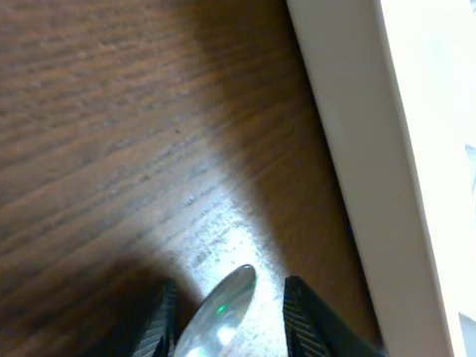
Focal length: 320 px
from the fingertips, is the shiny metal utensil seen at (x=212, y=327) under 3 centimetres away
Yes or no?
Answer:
Yes.
